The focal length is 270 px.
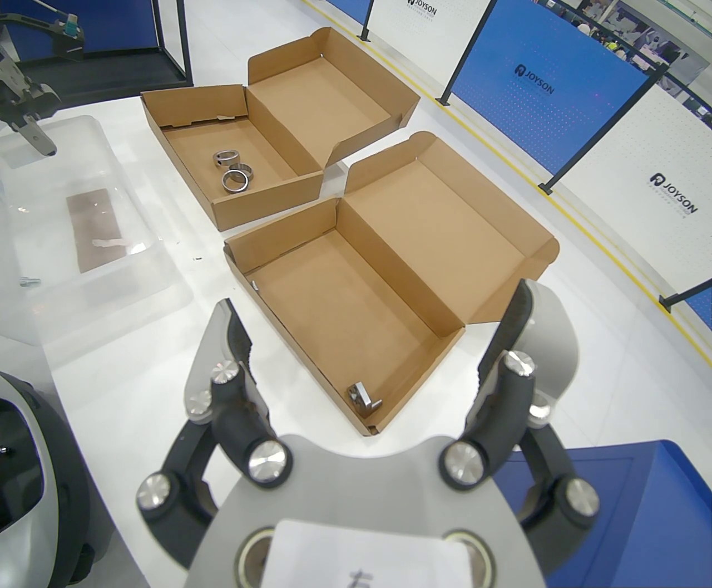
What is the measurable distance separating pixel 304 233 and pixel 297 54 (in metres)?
0.465

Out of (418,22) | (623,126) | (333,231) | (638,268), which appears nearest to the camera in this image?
(333,231)

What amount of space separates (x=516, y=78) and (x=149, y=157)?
2.982 metres

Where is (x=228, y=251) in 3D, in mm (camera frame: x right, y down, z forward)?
(-196, -41, 371)

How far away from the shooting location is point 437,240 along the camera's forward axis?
481 millimetres

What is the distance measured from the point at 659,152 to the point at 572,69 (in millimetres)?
916

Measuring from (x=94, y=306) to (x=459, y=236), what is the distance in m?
0.575

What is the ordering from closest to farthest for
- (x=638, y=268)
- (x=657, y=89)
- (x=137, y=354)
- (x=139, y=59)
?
(x=137, y=354) → (x=139, y=59) → (x=657, y=89) → (x=638, y=268)

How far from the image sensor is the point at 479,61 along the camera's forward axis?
2481 millimetres

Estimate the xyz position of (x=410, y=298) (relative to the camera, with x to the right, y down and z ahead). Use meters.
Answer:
(0.076, 0.032, 0.465)

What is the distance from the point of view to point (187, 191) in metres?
0.466

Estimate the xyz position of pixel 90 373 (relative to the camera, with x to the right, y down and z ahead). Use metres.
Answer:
(-0.332, 0.112, 0.284)

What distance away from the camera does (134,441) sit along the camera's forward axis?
270 mm

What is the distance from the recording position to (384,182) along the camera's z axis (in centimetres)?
52.1

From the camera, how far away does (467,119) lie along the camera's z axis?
109.47 inches

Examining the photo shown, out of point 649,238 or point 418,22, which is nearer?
point 649,238

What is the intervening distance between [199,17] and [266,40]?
0.729 m

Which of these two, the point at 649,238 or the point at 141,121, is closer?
the point at 141,121

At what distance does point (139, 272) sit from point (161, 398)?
0.613 feet

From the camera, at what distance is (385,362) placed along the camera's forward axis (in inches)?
16.35

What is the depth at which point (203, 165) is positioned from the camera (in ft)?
1.661

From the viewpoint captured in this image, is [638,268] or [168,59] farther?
[638,268]

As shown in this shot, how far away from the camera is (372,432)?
0.298 metres
